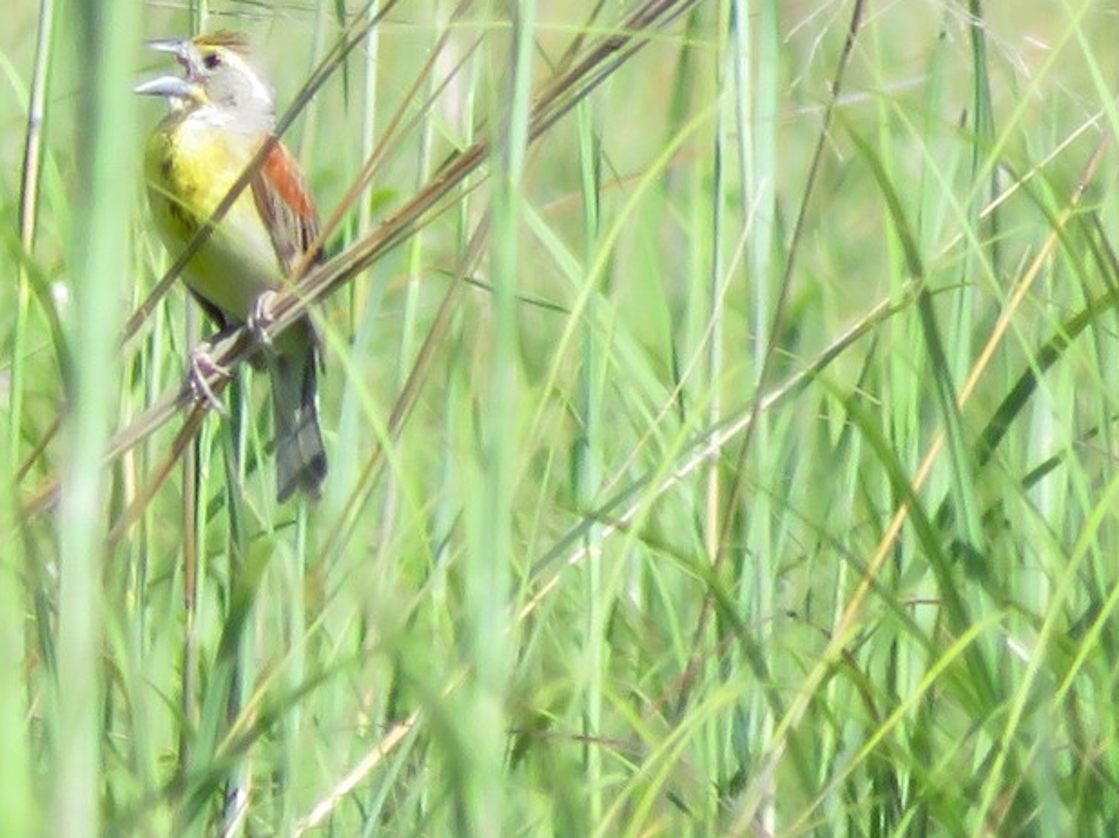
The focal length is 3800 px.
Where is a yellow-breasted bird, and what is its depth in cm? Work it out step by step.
Pixel: (245, 231)
Edges: (187, 40), (311, 492)
Span in pixels = √((311 - 187)² + (492 - 40)²) = 469 px
Physical span ≈ 9.7 cm
Distance from the camera = focal length × physical span / span in pixels = 3800 × 9.7 / 469 = 78.6 cm
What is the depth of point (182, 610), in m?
0.609
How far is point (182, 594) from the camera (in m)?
0.609
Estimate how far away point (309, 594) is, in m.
0.591
